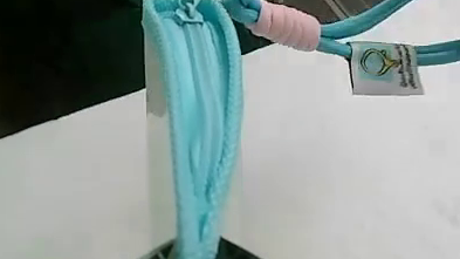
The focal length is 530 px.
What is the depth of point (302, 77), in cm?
50.7
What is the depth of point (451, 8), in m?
0.536
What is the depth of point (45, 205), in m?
0.468
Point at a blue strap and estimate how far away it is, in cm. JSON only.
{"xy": [433, 16], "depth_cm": 53.3}
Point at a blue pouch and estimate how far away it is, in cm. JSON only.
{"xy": [200, 117], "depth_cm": 14.1}
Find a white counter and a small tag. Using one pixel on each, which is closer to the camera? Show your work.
White counter: at (457, 246), depth ≈ 37.6 cm
Small tag: at (385, 68), depth ≈ 24.8 cm
Depths: 24.8 < 37.6
Answer: small tag
